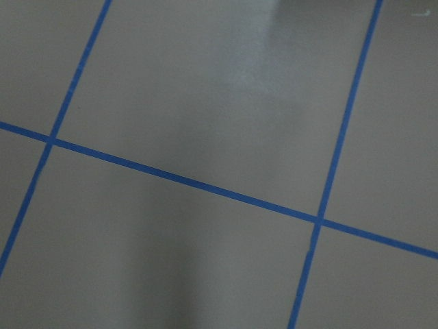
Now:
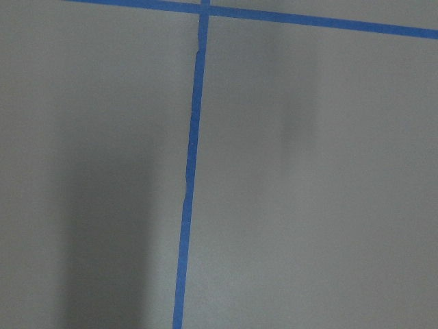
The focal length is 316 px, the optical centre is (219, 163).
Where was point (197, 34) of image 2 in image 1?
[312, 230]
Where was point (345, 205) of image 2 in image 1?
out of view
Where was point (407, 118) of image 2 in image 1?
out of view
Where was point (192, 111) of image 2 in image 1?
[299, 289]
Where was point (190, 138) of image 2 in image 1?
[294, 310]
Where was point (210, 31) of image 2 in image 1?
[322, 229]
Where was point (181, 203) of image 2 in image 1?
out of view
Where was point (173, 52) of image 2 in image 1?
[292, 240]
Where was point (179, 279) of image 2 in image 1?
out of view
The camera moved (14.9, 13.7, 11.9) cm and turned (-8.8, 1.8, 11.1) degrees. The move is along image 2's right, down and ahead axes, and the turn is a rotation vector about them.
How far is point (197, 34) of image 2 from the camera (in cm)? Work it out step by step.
In image 1: (312, 230)
Lens distortion: small
Without the rotation = (312, 230) rotated by (8.8, -1.8, -11.1) degrees = (306, 163)
Disparity in y = 163 - 34 = 129 px
Pixels from centre = 163 - 163 = 0 px
Depth = (focal length * move down - pixels from centre * move ahead) / disparity = (316 * 13.7 - 0 * 11.9) / 129 = (4329.2 - 0) / 129 = 4329.2 / 129 = 33.6 cm
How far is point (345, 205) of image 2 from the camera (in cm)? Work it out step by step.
In image 1: out of view, so can't triangulate
Estimated depth ~ 34.8 cm
